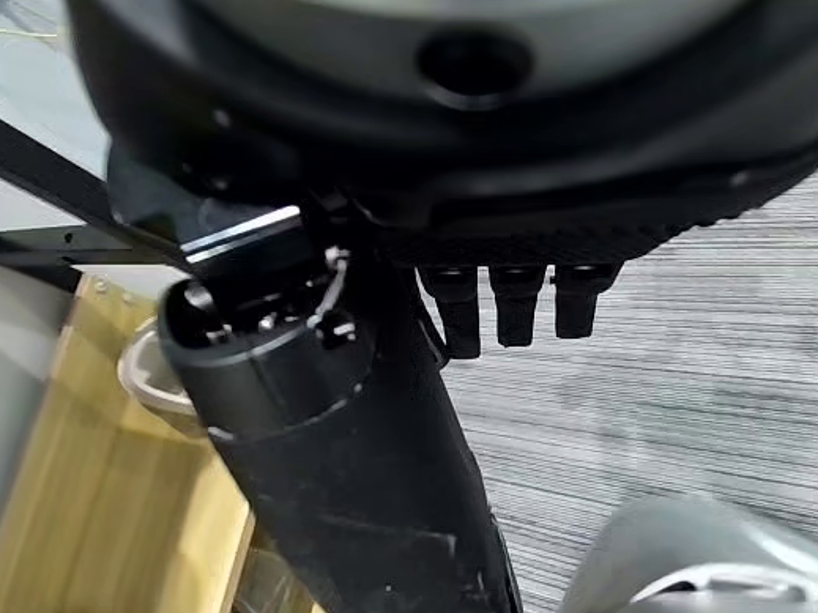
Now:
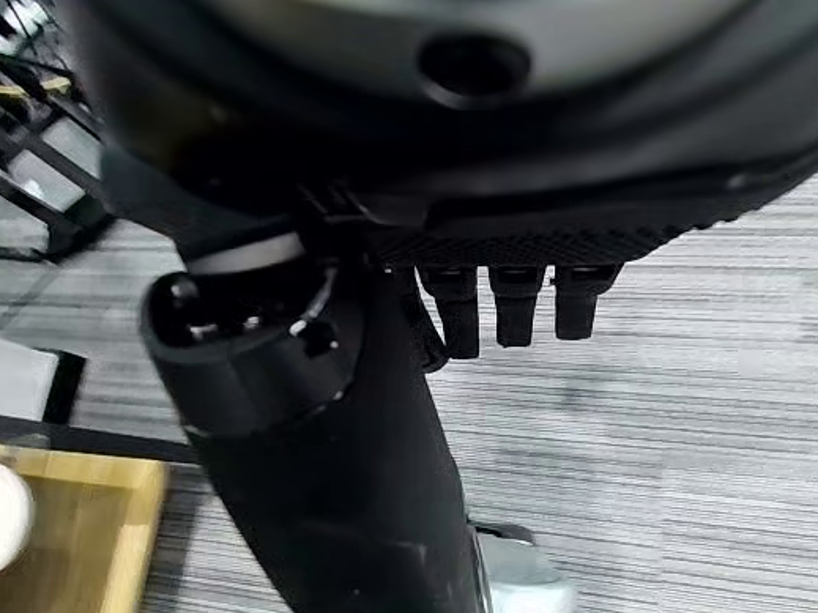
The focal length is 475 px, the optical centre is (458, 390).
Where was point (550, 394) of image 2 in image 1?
[792, 336]
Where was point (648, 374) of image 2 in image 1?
out of view
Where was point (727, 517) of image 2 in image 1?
out of view
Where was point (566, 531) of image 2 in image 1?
[812, 484]
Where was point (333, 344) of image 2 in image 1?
on the gripper
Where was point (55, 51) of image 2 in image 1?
hidden
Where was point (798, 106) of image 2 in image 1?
on the gripper
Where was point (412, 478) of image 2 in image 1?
on the gripper
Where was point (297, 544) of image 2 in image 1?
on the gripper
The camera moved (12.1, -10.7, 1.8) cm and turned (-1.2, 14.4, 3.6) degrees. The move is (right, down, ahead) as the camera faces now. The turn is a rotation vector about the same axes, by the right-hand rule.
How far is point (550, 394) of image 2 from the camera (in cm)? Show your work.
Same point in image 1: (792, 336)
Lens distortion: small
With the camera's turn undone = (792, 336) rotated by (1.2, -14.4, -3.6) degrees = (635, 318)
Parallax in x = 635 − 550 = 85 px
Pixels from centre = 635 − 458 = 177 px
Depth = (focal length × move right − pixels from centre × move ahead) / parallax = (475 × 12.1 − 177 × 1.8) / 85 = (5747.5 − 318.6) / 85 = 5428.9 / 85 = 63.9 cm
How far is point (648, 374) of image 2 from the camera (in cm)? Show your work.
Same point in image 1: out of view, so can't triangulate
Depth by eye ≈ 63.9 cm
